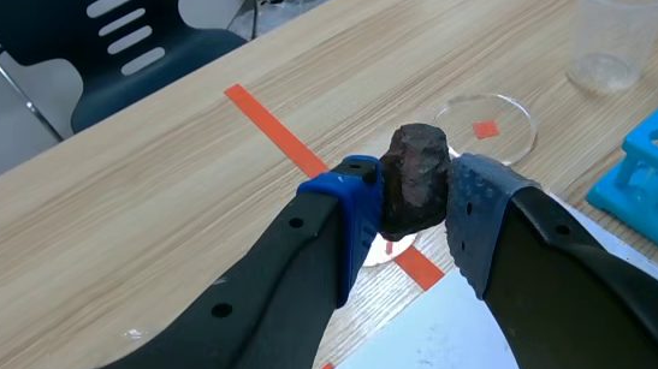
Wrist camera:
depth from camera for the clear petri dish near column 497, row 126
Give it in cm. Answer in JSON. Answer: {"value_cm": 42.9}
